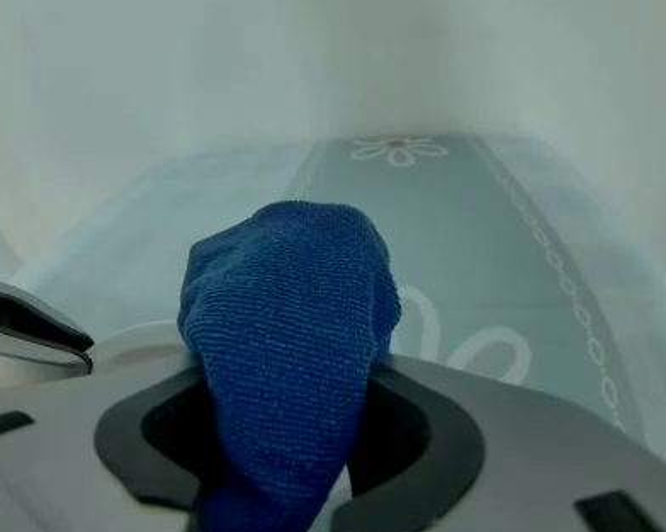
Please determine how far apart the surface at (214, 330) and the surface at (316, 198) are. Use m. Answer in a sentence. The 3D distance between the surface at (214, 330) and the surface at (316, 198) comes to 0.245 meters.
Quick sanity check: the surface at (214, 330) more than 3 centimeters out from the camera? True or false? True
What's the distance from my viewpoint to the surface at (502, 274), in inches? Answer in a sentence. The z-distance from the camera to the surface at (502, 274) is 7.3 inches.
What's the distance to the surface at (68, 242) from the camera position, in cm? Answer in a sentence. In this image, the depth of the surface at (68, 242) is roughly 28.6 centimeters.
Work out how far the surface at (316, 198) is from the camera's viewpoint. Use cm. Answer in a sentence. Seen from the camera, the surface at (316, 198) lies at a depth of 29.6 centimeters.
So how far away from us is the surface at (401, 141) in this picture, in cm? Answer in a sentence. The range from the camera to the surface at (401, 141) is 39.2 centimeters.
